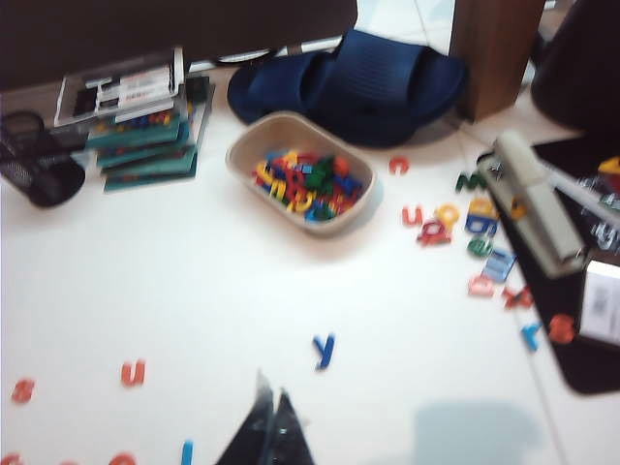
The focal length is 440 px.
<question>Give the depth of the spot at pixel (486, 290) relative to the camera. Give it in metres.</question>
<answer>0.44 m.</answer>
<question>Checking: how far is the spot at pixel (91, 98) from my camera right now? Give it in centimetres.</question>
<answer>60 cm.</answer>
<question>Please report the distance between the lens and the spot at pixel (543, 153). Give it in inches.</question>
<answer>20 in.</answer>
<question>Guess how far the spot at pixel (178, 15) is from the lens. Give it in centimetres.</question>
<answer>62 cm.</answer>
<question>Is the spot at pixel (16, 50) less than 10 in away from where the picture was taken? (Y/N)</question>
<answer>N.</answer>
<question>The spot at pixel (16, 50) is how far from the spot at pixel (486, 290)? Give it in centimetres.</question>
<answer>72 cm.</answer>
